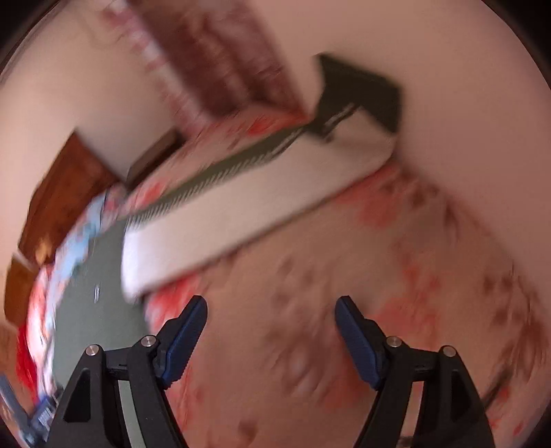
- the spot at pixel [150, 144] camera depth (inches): 52.3
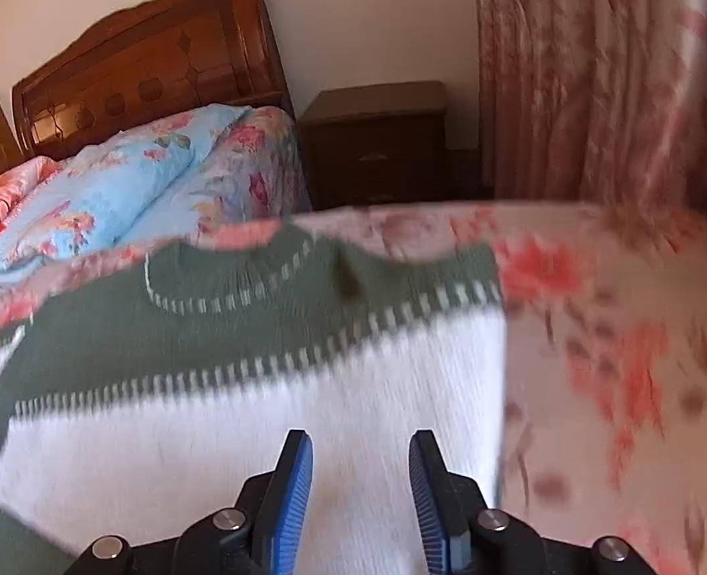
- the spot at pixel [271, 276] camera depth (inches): 10.0
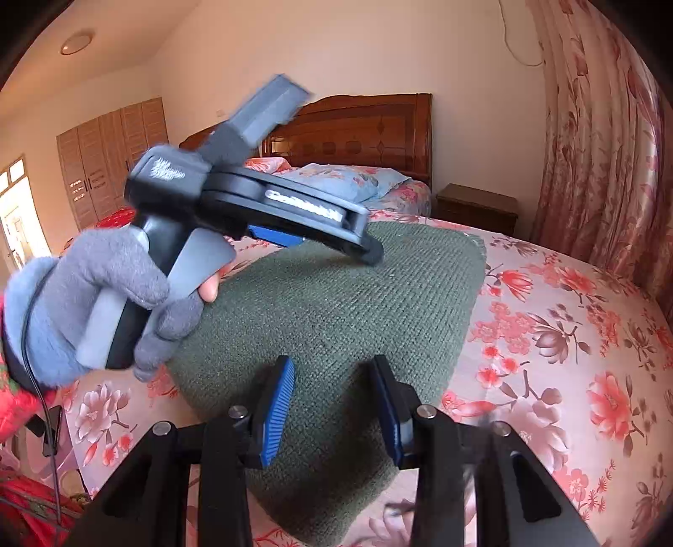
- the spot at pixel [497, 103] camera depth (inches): 38.0
